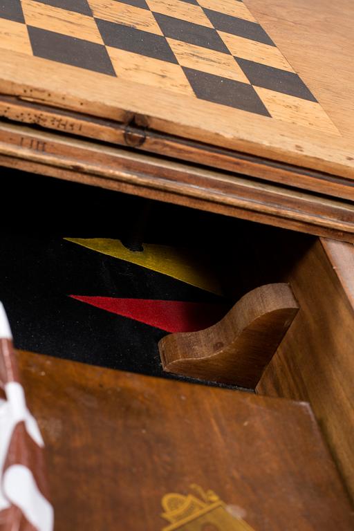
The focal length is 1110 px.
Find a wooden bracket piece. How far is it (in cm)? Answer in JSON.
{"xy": [234, 340], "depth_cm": 61.1}
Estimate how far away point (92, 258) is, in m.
0.71
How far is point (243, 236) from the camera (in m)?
0.71
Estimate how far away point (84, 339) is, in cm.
63.8
